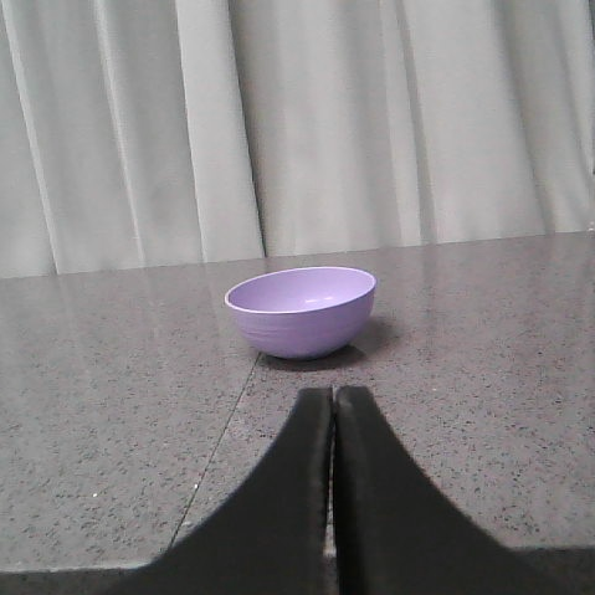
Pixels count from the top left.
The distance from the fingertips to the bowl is 36.0 cm.
